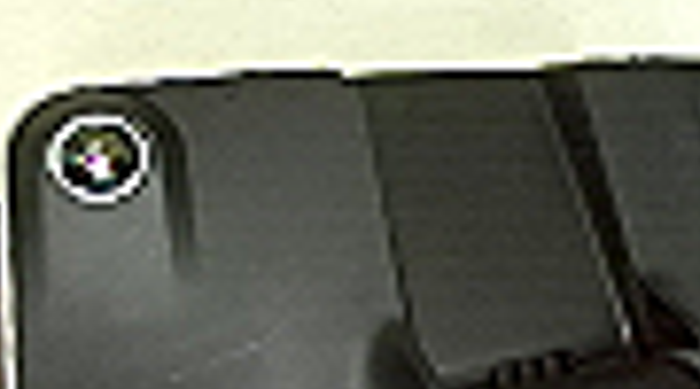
The camera's distance to pixel [112, 143] comes out to 458 millimetres.
The camera's distance to pixel [525, 89] comes out to 600 millimetres.
The camera's distance to pixel [462, 221] comes out to 537 millimetres.
The camera's distance to pixel [602, 252] comes out to 548 millimetres.
The camera's distance to pixel [595, 299] comes out to 540 millimetres.
The camera's distance to pixel [595, 385] comes out to 420 millimetres.
The distance from the camera to pixel [408, 206] is 534 millimetres.
